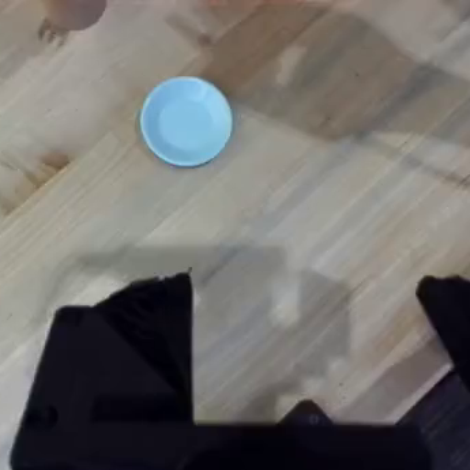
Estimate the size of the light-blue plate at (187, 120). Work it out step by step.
True size ≈ 8.1 cm
Edge pixels: (138, 121), (232, 121)
Size in pixels = 232 - 138 = 94 px
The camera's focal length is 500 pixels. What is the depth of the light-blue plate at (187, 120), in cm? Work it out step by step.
Depth = focal length * true size / size in pixels = 500 * 8.1 / 94 = 43.1 cm
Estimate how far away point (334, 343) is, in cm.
43.7
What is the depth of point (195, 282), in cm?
43.0
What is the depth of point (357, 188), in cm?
44.7
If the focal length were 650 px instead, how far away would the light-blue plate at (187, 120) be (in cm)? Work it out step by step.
Depth = focal length * true size / size in pixels = 650 * 8.1 / 94 = 56.0 cm
